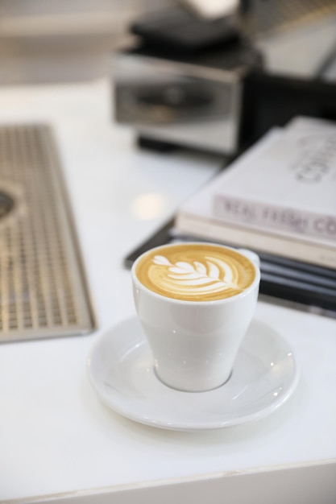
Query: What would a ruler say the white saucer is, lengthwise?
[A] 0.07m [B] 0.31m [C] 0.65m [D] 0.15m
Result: [D]
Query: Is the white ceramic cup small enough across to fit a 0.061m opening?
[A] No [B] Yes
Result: [A]
